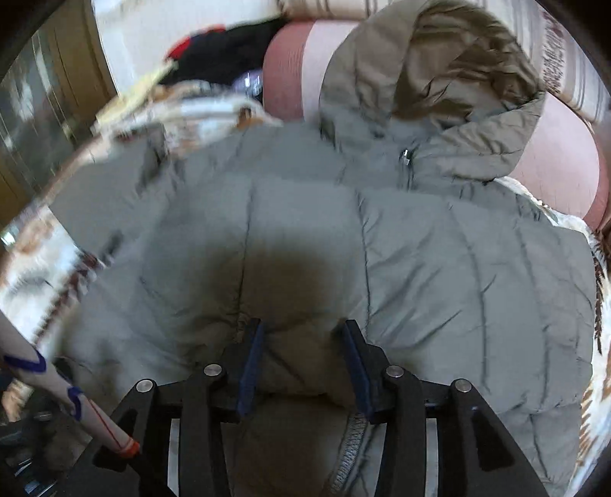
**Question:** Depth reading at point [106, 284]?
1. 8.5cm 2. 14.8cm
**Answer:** 2. 14.8cm

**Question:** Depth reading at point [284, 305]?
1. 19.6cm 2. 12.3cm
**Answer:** 2. 12.3cm

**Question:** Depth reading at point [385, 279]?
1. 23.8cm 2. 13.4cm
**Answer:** 2. 13.4cm

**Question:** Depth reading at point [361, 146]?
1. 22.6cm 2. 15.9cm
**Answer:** 1. 22.6cm

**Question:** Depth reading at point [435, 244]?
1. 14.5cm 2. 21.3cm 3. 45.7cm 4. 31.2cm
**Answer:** 1. 14.5cm

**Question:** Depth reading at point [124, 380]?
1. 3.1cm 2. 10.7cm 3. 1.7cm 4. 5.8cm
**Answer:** 2. 10.7cm

